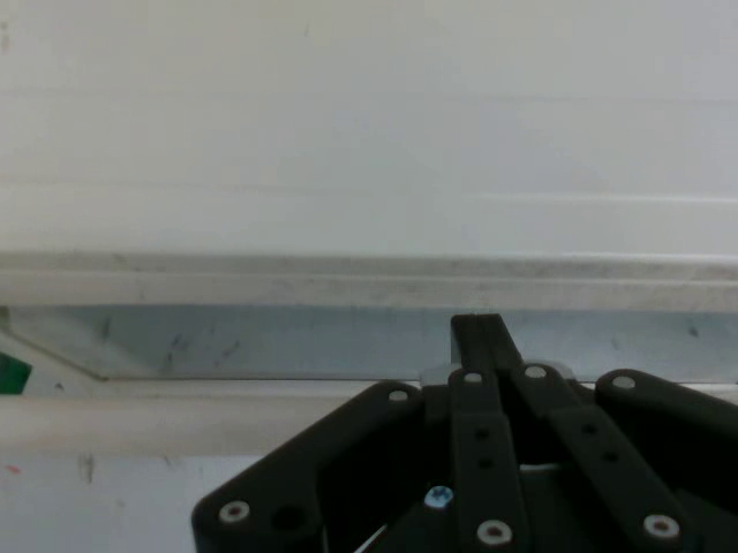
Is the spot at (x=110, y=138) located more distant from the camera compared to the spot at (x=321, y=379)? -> nope
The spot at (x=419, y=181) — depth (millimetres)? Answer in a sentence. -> The range from the camera to the spot at (x=419, y=181) is 219 millimetres.
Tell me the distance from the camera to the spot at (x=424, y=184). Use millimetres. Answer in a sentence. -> The spot at (x=424, y=184) is at a depth of 219 millimetres.
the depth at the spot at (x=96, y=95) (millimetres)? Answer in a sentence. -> From the viewpoint of this photo, the spot at (x=96, y=95) is 225 millimetres away.
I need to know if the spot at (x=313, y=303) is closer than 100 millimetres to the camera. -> nope
